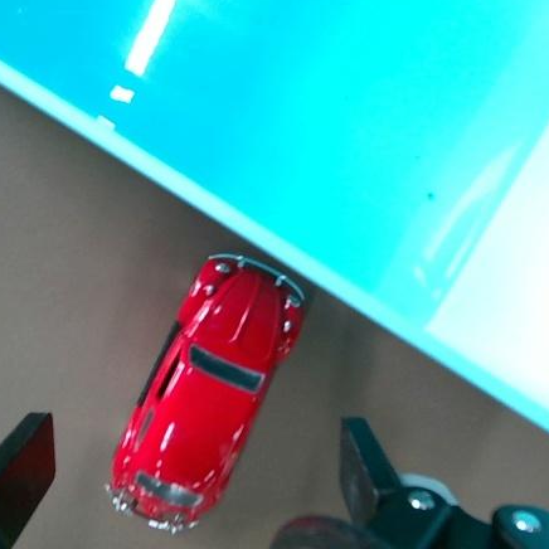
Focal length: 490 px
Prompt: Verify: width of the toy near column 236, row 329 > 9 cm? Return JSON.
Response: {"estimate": false}

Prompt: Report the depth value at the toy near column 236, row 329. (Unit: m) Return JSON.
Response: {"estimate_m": 0.151}

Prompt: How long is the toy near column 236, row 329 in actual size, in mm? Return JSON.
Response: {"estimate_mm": 87}

